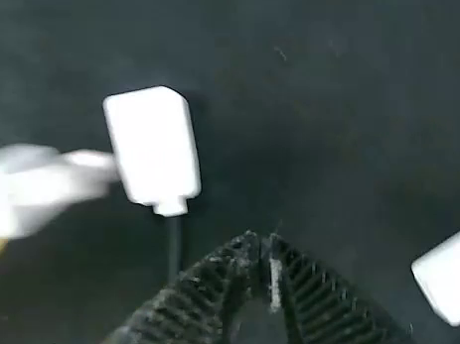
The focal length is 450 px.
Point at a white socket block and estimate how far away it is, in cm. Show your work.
Position in the image: (153, 147)
Endpoints: (142, 89), (167, 215)
Size in the image = √((167 - 142)² + (215 - 89)²) = 128 px
Real size ≈ 5.9 cm
Depth = focal length × real size / size in the image = 450 × 5.9 / 128 = 20.7 cm
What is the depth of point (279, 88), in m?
0.22
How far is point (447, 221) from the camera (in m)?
0.24
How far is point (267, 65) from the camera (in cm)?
21.9
